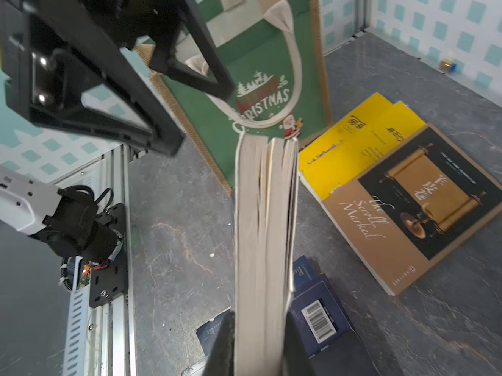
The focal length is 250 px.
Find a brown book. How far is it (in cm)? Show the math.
Location: (424, 197)
Opposite edges: (355, 251), (470, 158)
Apparent size = sqrt((470 - 355)**2 + (251 - 158)**2) = 148 px
Physical size ~ 21.1 cm
Distance from the camera = focal length * physical size / apparent size = 250 * 21.1 / 148 = 35.6 cm
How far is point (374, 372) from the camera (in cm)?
26.4
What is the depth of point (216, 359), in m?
0.07
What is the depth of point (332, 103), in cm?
55.7
